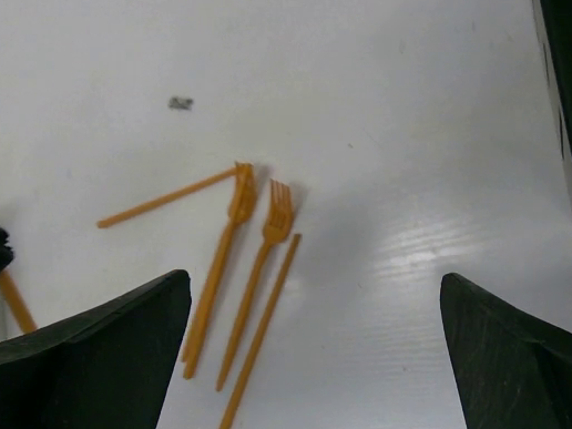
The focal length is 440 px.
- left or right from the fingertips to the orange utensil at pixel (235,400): Left.
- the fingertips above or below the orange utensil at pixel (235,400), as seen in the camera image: Above.
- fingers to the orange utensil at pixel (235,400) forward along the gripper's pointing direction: 3 cm.
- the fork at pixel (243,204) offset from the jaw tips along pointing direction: 15 cm.
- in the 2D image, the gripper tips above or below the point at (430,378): Above.
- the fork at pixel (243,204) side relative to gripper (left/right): Left.
